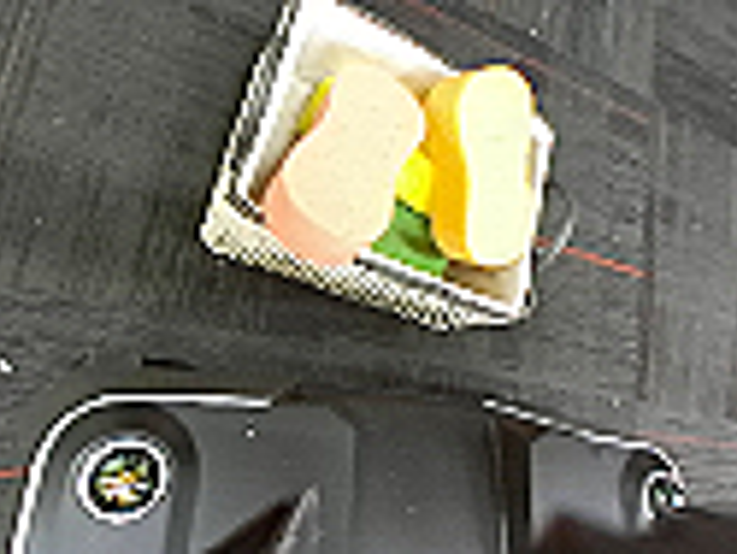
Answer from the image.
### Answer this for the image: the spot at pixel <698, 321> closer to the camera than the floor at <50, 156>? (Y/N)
N

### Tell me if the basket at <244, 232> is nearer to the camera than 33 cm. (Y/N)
N

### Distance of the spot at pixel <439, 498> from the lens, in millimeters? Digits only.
513

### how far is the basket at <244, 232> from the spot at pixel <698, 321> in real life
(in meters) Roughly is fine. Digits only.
0.97

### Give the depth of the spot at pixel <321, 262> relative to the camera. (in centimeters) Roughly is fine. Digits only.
53

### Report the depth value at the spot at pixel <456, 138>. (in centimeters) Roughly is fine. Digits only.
60

